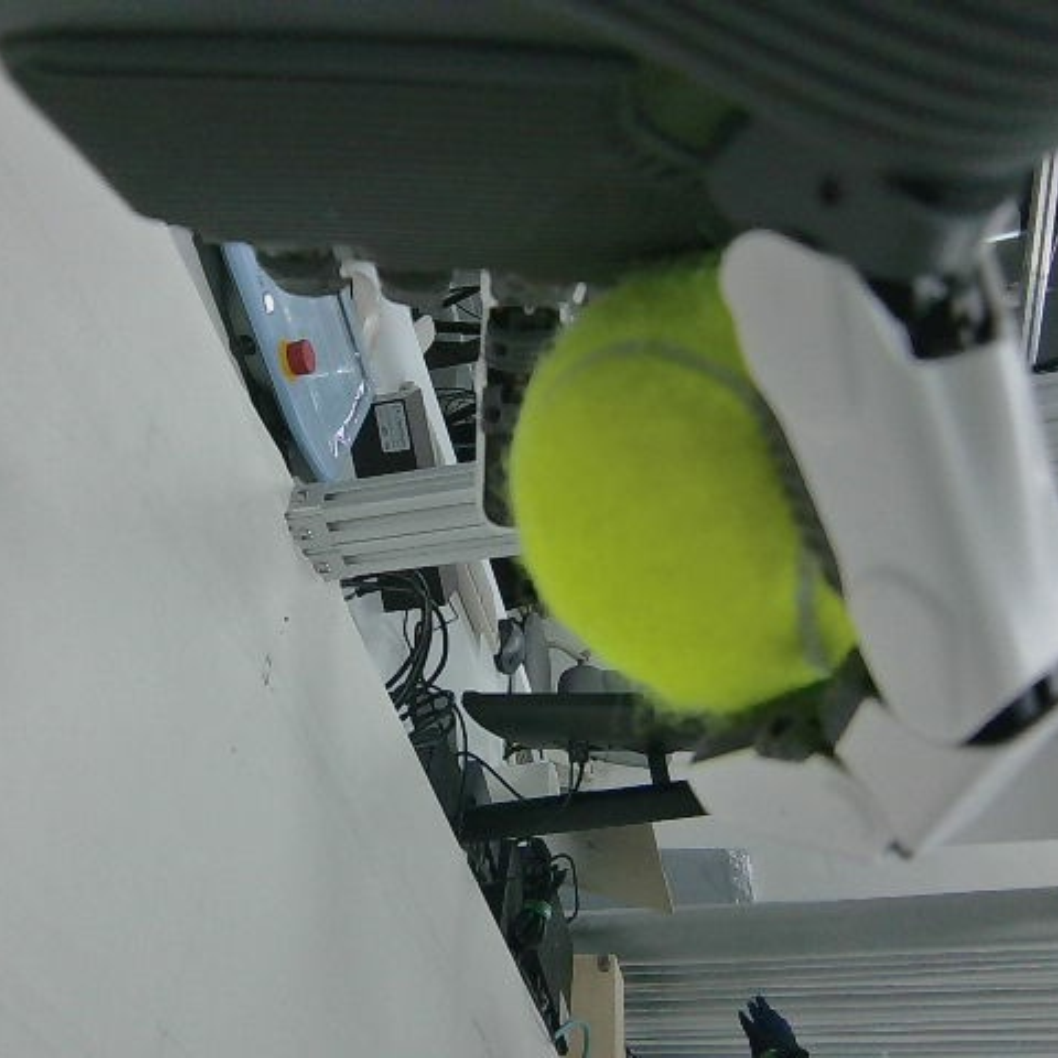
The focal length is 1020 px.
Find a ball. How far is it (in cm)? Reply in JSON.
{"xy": [666, 552], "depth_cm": 11.1}
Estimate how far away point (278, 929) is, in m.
0.584
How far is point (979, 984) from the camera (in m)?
1.919
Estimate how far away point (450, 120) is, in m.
0.083
